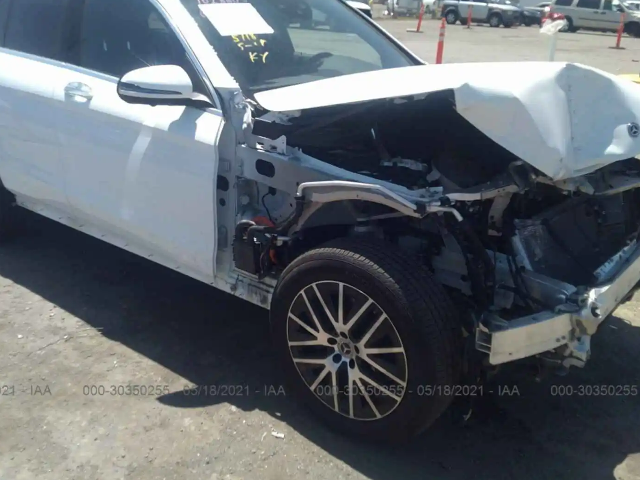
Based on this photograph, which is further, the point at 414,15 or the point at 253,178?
the point at 414,15

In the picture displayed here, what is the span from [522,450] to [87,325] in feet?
8.14

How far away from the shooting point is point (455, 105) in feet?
8.86

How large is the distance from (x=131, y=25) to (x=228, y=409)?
2124mm

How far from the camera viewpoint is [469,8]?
108 feet

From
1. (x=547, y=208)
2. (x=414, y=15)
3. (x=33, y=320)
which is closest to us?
(x=547, y=208)

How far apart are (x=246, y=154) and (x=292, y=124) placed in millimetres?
258

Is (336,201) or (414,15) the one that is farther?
(414,15)

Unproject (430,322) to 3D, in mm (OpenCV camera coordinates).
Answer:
(425, 317, 2668)

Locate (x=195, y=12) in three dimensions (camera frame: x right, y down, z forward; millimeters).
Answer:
(-645, -1179, 3539)

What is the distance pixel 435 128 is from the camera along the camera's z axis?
11.1 ft

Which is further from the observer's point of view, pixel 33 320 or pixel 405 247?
pixel 33 320

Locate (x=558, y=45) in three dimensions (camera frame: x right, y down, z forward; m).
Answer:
(8.87, -7.24, 25.67)

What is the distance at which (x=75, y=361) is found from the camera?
367cm

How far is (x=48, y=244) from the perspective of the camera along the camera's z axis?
5151 millimetres

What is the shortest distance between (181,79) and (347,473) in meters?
1.90

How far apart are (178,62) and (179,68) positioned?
24 cm

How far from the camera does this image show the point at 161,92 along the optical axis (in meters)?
3.18

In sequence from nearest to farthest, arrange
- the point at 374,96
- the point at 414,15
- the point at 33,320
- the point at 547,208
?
the point at 374,96 → the point at 547,208 → the point at 33,320 → the point at 414,15

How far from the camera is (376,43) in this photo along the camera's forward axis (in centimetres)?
443

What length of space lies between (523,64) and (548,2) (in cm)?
4729

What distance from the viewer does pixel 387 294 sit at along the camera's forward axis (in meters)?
2.72

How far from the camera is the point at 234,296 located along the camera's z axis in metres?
3.97
